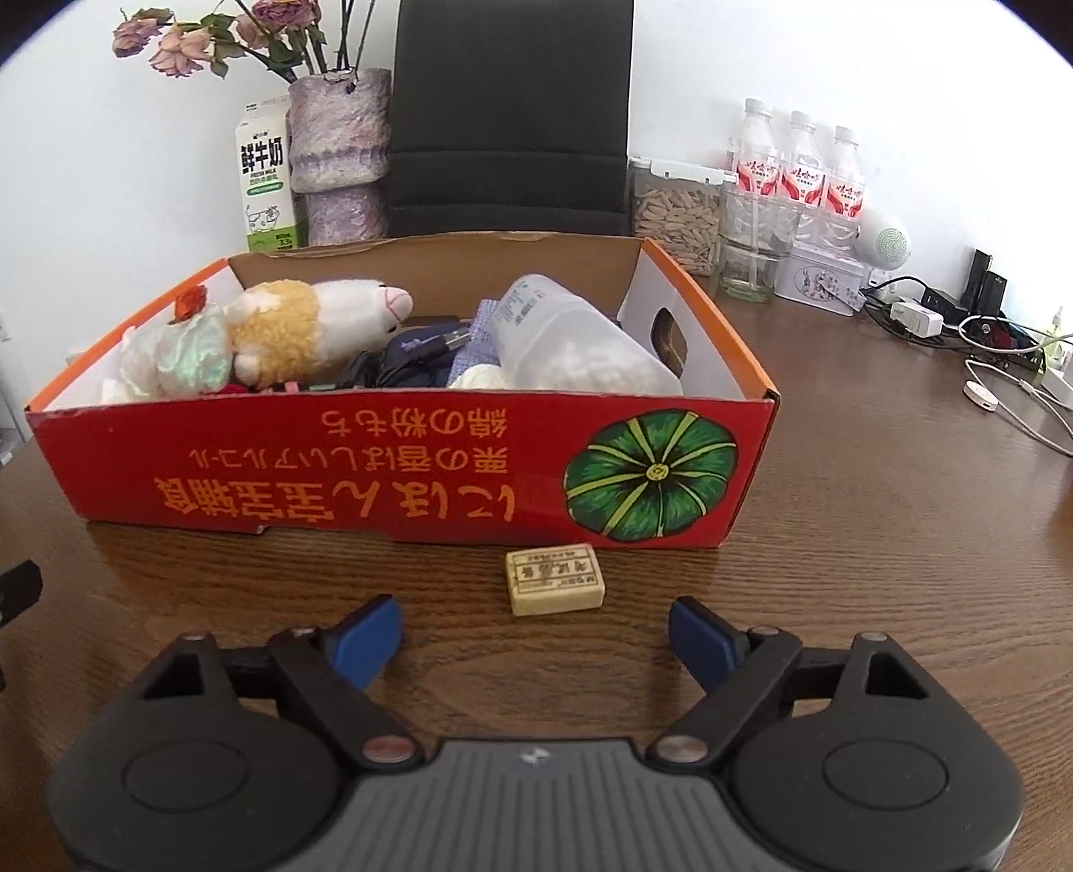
the small beige eraser located at <545, 579> width estimate (m) ... 0.031
Euclidean distance the milk carton located at <269, 213> to the white bottle located at <843, 198> (m) ... 0.710
distance between the plush sheep located at <292, 331> and the small beige eraser located at <545, 579> (m) ... 0.181
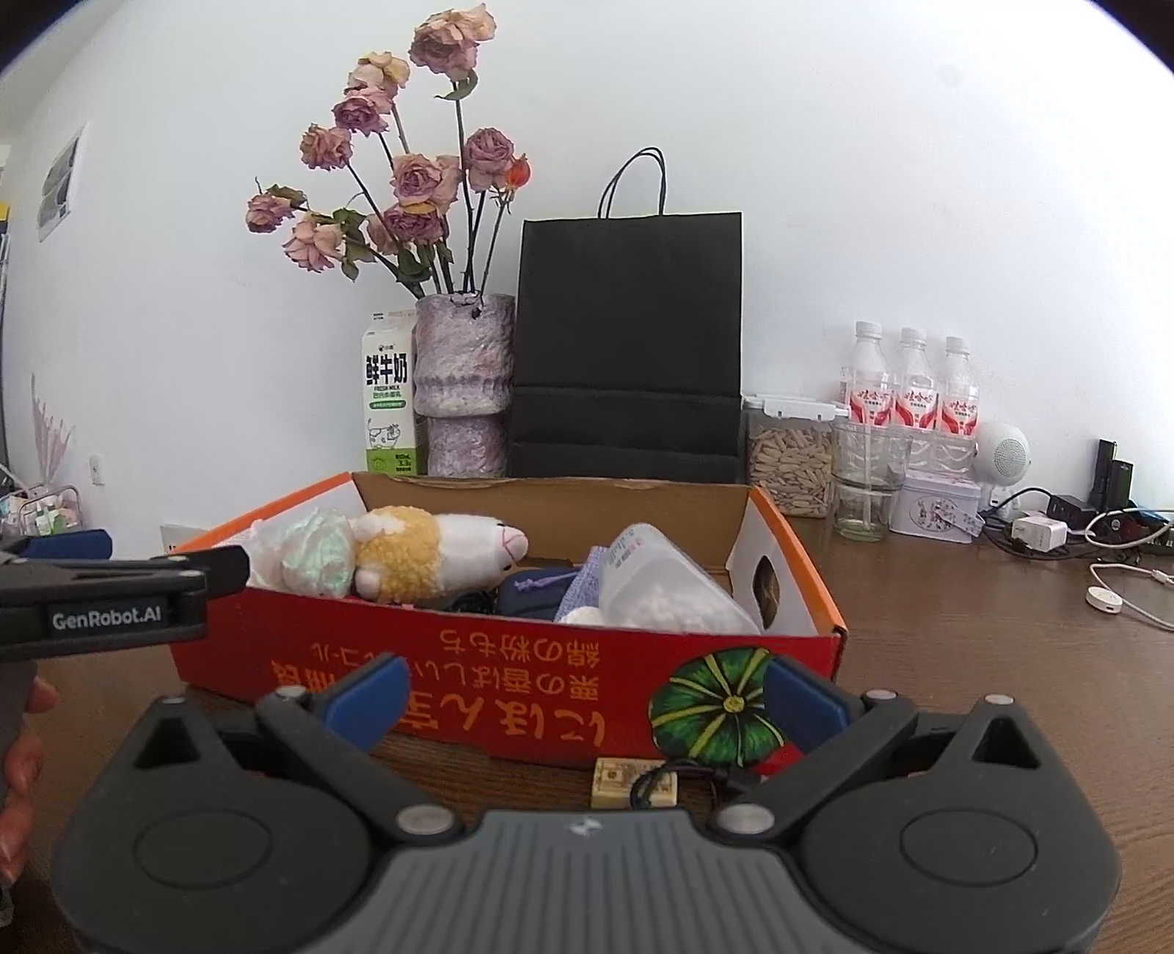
the yellow plush toy located at <413, 555> width estimate (m) ... 0.048
Euclidean distance the yellow plush toy located at <413, 555> to the milk carton located at <389, 359> (m) ... 0.447
